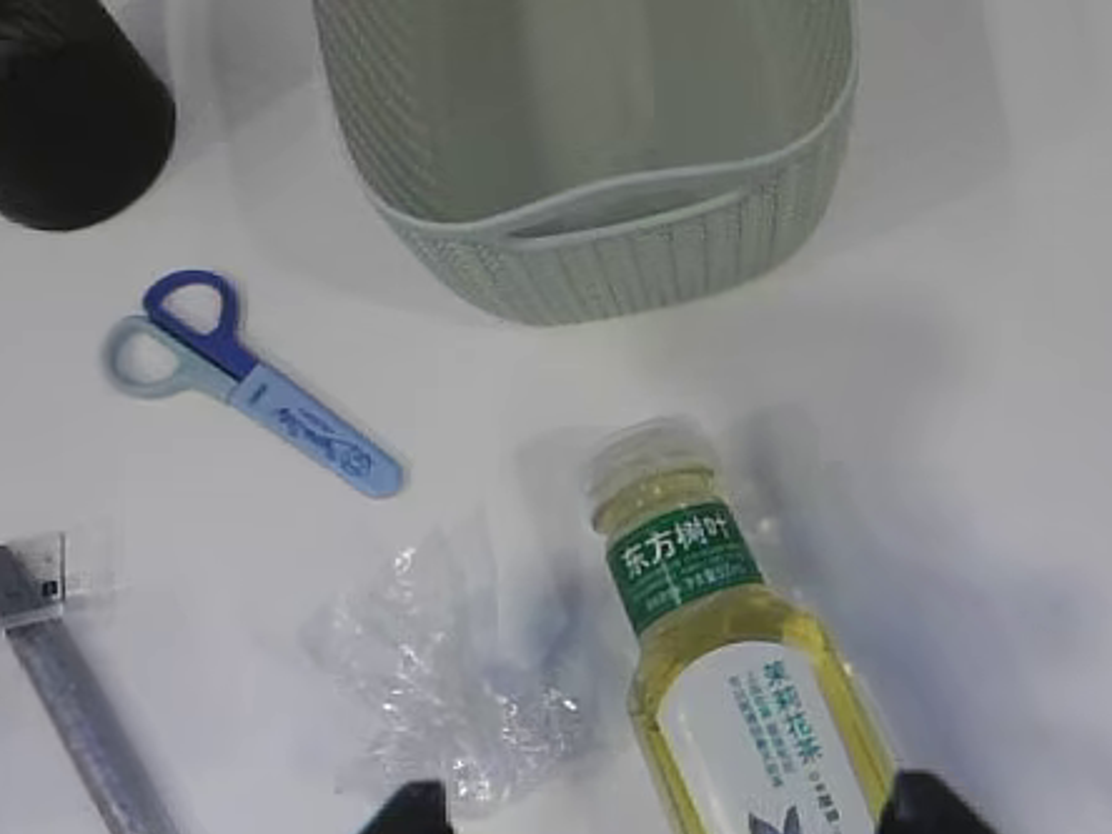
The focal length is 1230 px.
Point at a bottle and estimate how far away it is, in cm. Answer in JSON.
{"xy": [752, 780], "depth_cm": 31.6}
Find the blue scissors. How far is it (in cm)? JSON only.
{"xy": [251, 386], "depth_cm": 42.7}
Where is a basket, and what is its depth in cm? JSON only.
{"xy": [592, 151], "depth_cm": 44.2}
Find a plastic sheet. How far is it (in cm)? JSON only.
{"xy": [427, 679], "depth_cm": 39.7}
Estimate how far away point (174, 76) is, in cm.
47.7
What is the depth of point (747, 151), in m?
0.433
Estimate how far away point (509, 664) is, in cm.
39.6
